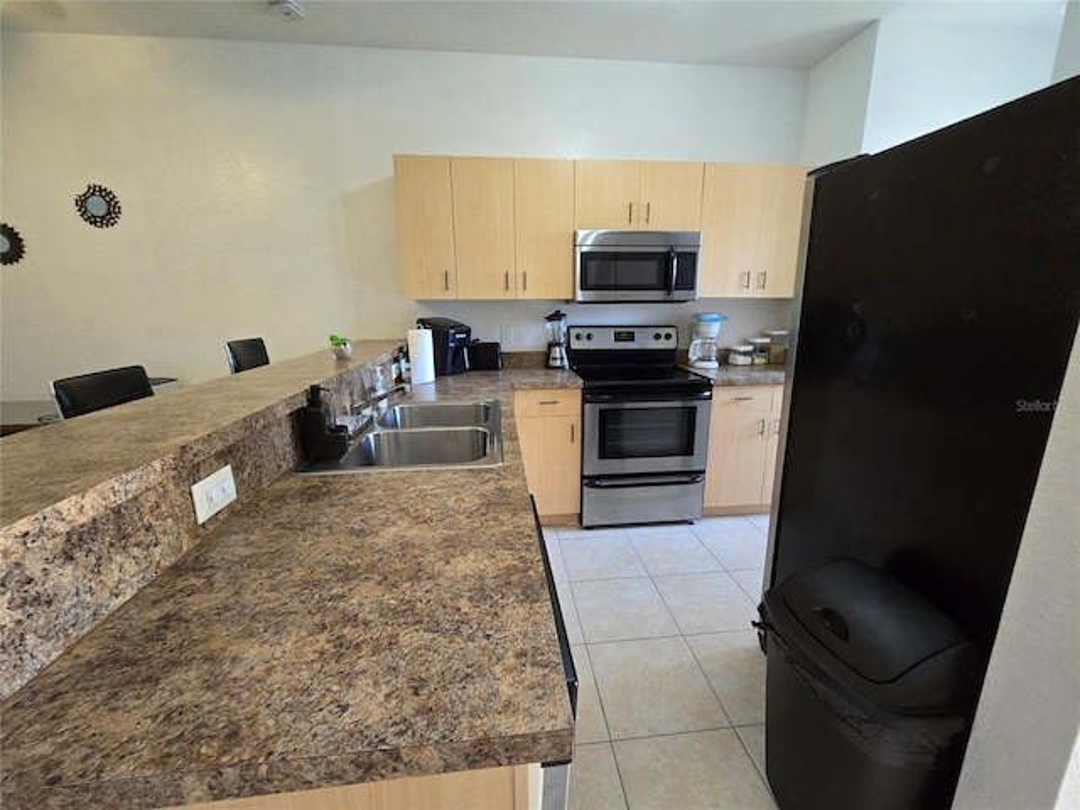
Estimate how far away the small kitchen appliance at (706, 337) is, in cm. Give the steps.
Edges: (710, 312), (702, 368)
Actual span: about 39.6 cm
Apparent span = sqrt((710 - 702)^2 + (368 - 312)^2) = 57 px
Focal length: about 440 px
Distance = focal length * actual span / apparent span = 440 * 39.6 / 57 = 305.7 cm
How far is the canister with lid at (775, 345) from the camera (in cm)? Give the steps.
Edges: (775, 330), (775, 365)
Actual span: about 24.8 cm
Apparent span = 365 - 330 = 35 px
Distance = focal length * actual span / apparent span = 440 * 24.8 / 35 = 311.8 cm
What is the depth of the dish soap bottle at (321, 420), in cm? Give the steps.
Edges: (318, 384), (322, 464)
Actual span: about 23.5 cm
Apparent span = sqrt((322 - 318)^2 + (464 - 384)^2) = 80 px
Distance = focal length * actual span / apparent span = 440 * 23.5 / 80 = 129.2 cm
